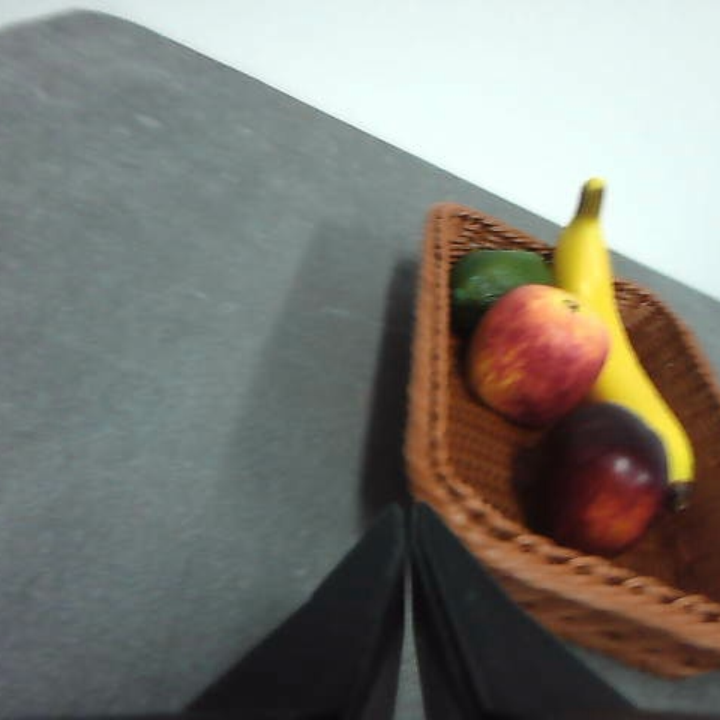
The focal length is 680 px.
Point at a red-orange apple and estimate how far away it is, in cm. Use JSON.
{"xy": [536, 353], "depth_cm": 33.7}
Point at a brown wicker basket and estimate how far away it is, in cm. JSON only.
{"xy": [473, 467], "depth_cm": 32.7}
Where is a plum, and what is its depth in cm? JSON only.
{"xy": [600, 477], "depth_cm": 28.1}
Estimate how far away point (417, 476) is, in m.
0.23
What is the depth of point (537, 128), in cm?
67.9
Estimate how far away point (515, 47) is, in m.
0.64
